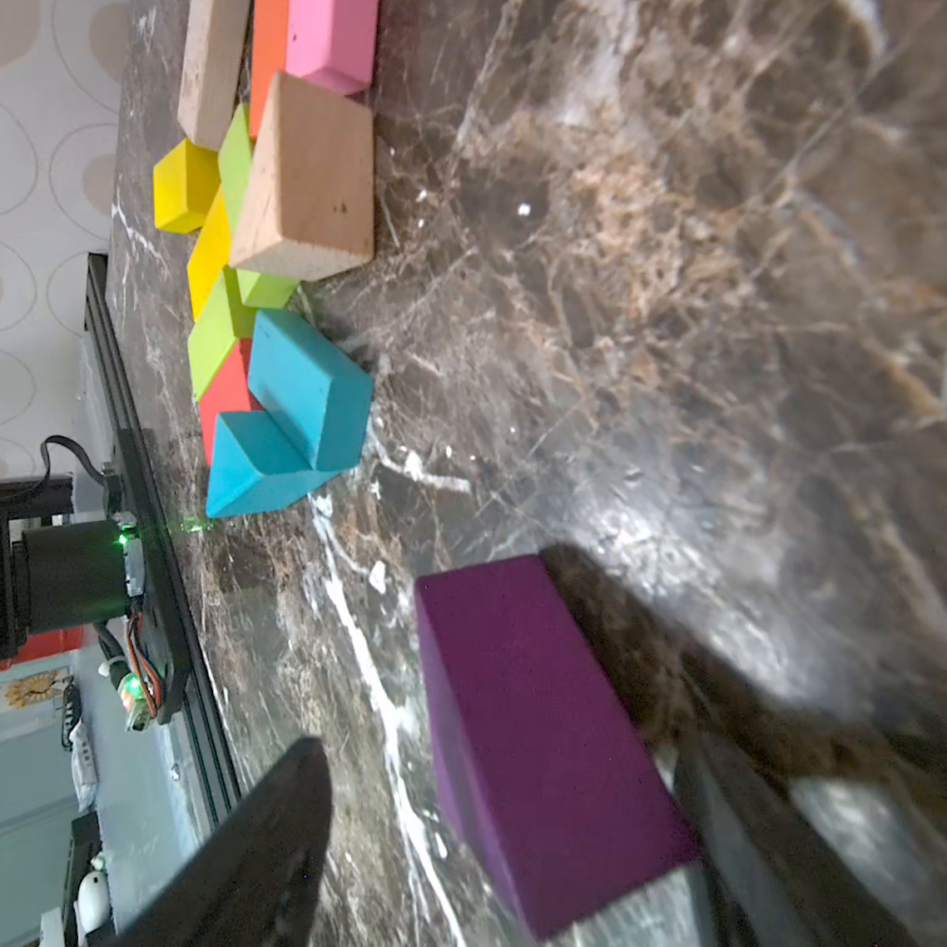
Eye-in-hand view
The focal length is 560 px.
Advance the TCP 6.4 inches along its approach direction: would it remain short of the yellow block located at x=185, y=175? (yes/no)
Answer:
Yes
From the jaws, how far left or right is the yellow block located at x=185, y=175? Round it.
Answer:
Left by 0.15 meters
